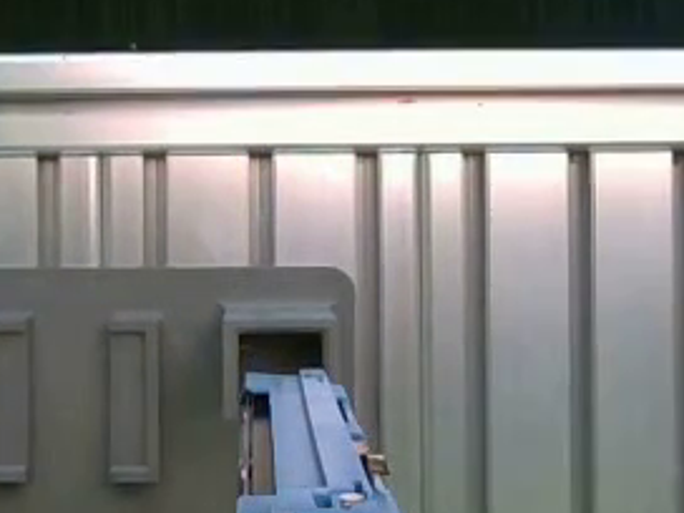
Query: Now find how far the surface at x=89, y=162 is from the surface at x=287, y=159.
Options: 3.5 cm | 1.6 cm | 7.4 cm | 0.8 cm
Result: 7.4 cm
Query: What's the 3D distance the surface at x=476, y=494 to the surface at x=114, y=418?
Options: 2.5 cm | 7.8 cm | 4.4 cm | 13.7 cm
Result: 13.7 cm
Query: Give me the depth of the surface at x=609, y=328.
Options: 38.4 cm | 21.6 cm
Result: 38.4 cm
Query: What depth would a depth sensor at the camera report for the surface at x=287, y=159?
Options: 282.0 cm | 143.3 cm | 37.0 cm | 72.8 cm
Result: 37.0 cm
